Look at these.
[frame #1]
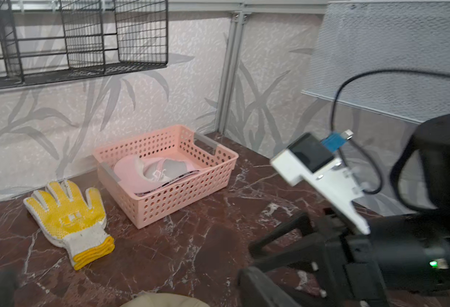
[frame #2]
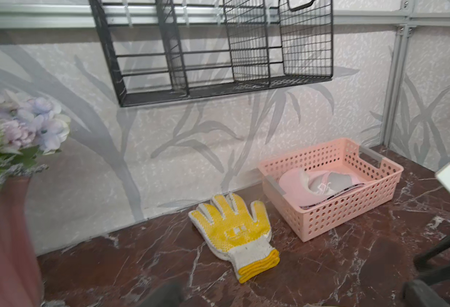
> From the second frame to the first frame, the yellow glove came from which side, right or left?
right
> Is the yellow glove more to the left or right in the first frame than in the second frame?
left
